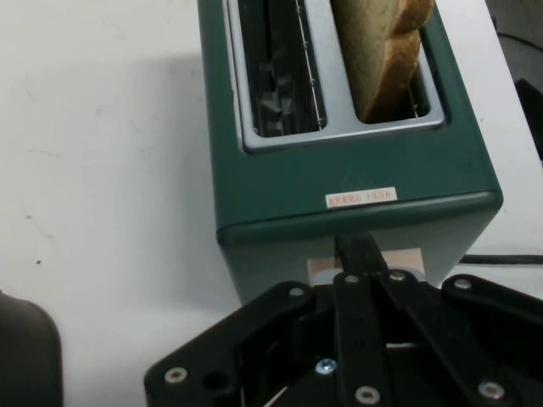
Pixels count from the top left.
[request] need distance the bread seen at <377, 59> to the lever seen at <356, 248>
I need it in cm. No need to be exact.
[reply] Just about 11 centimeters.
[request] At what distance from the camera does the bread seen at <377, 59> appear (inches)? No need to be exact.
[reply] It's about 10 inches away.
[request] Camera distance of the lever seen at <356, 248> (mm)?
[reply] Roughly 185 millimeters.
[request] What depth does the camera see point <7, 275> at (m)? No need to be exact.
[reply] Roughly 0.38 meters.
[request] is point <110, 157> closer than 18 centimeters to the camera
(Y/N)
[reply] N
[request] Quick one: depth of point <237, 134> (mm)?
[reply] 236 millimeters, roughly.
